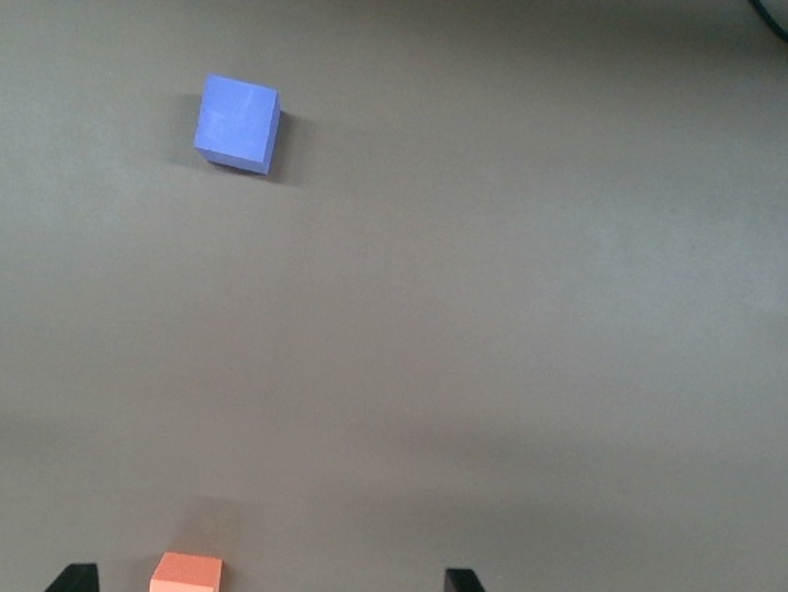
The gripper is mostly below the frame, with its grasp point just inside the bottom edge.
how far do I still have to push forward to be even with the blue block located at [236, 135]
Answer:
Still 0.353 m.
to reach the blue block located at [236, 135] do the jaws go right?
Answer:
no
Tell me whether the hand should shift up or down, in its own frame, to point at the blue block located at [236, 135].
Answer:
Go up.
